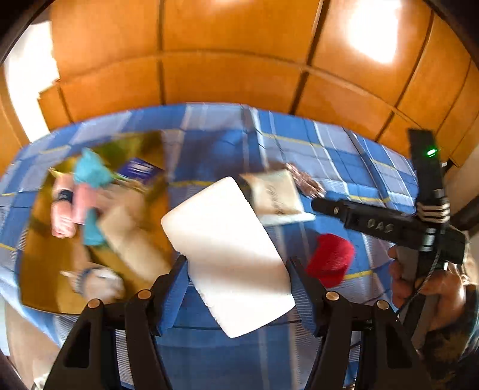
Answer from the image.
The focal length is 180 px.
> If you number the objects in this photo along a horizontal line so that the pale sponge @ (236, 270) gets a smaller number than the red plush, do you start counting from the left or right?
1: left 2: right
1
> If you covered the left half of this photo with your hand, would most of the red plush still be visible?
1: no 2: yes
2
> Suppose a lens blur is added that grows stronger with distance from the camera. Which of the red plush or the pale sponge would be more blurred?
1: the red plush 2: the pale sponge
1
